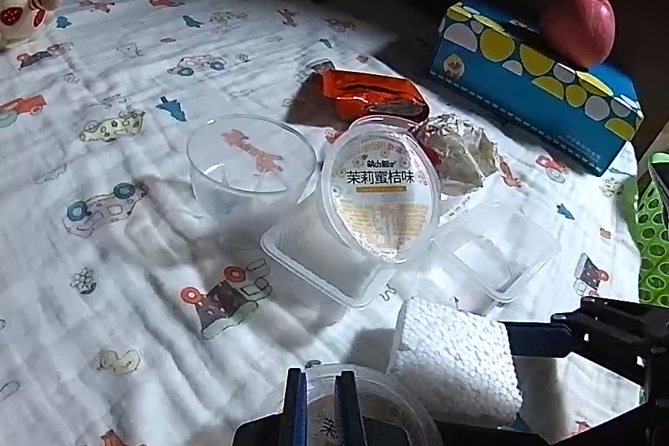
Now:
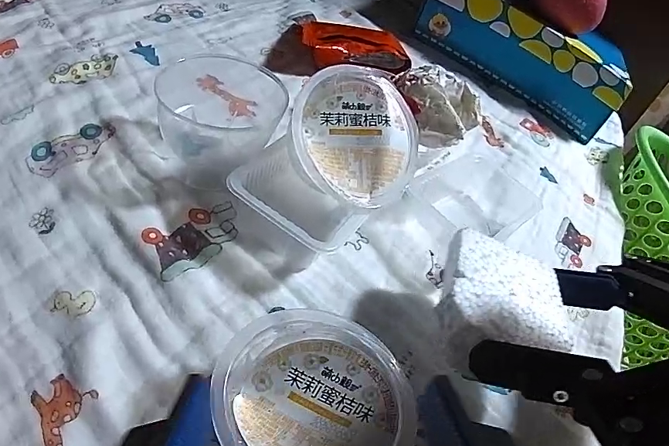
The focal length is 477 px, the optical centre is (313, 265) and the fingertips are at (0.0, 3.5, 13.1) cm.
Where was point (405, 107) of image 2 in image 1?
[426, 160]
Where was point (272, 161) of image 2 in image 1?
[301, 218]
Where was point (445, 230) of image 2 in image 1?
[468, 277]
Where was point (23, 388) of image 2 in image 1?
[74, 443]
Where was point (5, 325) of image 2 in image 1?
[53, 383]
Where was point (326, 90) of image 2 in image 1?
[352, 149]
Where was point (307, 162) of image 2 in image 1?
[337, 221]
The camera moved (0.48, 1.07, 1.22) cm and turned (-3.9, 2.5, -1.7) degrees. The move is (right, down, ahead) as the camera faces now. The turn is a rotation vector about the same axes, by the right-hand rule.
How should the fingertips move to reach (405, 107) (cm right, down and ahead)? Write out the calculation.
In image 1: (426, 160)
Lens distortion: too large to triangulate
Depth ≈ 23.0 cm
Right of the camera ≈ 4.6 cm
Down from the camera ≈ -8.1 cm
Offset = (right, down, depth) − fingertips = (4.6, -8.1, 23.0) − (0.0, 3.5, 13.1) = (4.6, -11.6, 9.9) cm
Would closing now pinch that exact spot? no
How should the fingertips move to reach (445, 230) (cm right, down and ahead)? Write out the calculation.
In image 1: (468, 277)
Lens distortion: small
Without the rotation = (468, 277) rotated by (3.9, -2.5, 1.7) degrees = (445, 249)
Disparity in y = 249 − 230 = 19 px
Pixels from centre = 249 − 265 = -16 px
Depth = (focal length × move down − pixels from centre × move ahead) / disparity = (477 × 1.07 − (-16) × 1.22) / 19 = (510.39 − (-19.52)) / 19 = 529.91 / 19 = 27.9 cm
Right of the camera ≈ 7.9 cm
Down from the camera ≈ -2.1 cm
Offset = (right, down, depth) − fingertips = (7.9, -2.1, 27.9) − (0.0, 3.5, 13.1) = (7.9, -5.6, 14.8) cm
Would closing now pinch that exact spot? no
